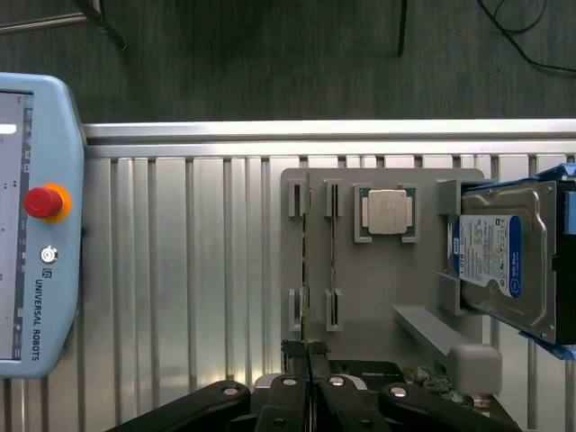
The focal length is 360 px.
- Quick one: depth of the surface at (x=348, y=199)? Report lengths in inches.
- 14.2 in
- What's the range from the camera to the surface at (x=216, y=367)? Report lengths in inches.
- 14.6 in
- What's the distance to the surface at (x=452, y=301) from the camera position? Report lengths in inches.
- 13.0 in
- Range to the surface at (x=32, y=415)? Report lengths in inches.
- 14.8 in
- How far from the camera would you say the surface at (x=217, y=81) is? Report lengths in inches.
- 47.4 in
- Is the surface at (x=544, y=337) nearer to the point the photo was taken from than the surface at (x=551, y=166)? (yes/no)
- yes
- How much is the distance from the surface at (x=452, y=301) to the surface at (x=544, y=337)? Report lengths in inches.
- 4.3 in
